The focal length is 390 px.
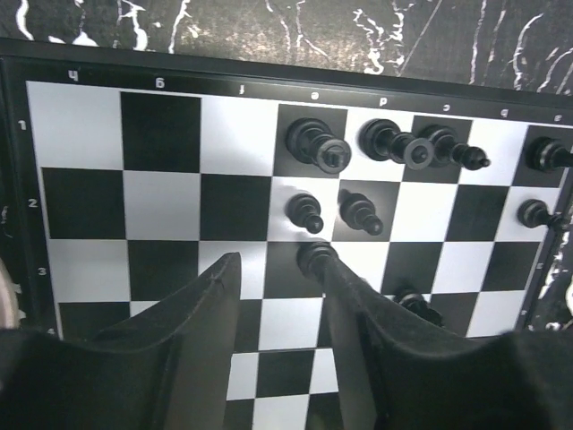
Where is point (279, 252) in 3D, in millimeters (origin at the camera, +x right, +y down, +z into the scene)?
(-3, 18, 188)

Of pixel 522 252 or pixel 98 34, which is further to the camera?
pixel 522 252

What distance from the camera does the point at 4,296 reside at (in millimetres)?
146

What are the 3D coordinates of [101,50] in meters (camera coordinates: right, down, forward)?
(-0.070, -0.062, 0.146)

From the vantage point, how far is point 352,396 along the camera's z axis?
0.281 ft

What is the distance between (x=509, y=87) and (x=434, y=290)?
114 mm

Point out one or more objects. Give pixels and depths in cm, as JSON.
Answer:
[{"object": "black pawn", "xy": [314, 255], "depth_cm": 18.7}]

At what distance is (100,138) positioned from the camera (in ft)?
0.511

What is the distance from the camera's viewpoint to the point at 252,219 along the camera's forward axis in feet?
0.590

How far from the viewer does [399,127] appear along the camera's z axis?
0.586ft

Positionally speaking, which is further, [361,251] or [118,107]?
[361,251]

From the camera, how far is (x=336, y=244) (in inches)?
7.58

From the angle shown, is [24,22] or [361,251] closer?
[24,22]

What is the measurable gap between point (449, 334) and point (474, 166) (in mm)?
101

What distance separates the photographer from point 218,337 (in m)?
0.100

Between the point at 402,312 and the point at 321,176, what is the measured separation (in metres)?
0.098

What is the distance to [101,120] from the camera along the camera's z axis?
15.4 centimetres

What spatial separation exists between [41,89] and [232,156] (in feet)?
0.250
